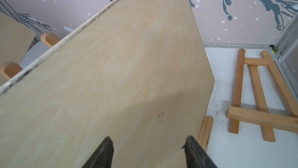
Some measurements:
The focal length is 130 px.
Question: What is the remaining forward travel for the fingers to reach the folded easel at (276, 122) (centimetres)? Say it as you would aloud.
Answer: Fifteen centimetres.

Question: how much to nudge the hand left or right for the folded easel at (276, 122)
Give it in centimetres. Say it as you would aloud.
Answer: Right: twenty-nine centimetres.

